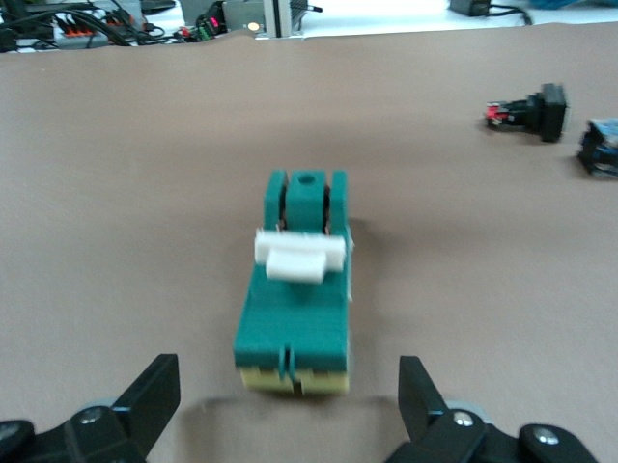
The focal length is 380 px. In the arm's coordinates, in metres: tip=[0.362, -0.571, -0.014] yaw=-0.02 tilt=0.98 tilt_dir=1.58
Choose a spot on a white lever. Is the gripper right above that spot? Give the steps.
White lever: pixel (298, 256)
Spot straight below the gripper: (288, 377)
Offset right in the picture ~ 0.007 m
Offset up in the picture ~ 0.028 m
Picture right, in the arm's axes = (cos(yaw), sin(yaw)) = (cos(-0.02), sin(-0.02)) = (1.000, -0.020)
Picture up, in the arm's axes = (-sin(yaw), cos(yaw)) = (0.020, 1.000)
Move = offset right * picture right + offset up * picture up = 0.007 * (1.000, -0.020) + 0.028 * (0.020, 1.000) = (0.008, 0.028) m
Goal = tip + move = (0.362, -0.571) + (0.008, 0.028) = (0.370, -0.543) m
Distance to move = sqrt(0.008**2 + 0.028**2) = 0.029 m
Lined up (within 0.02 m)? 0.029 >= 0.02, so no
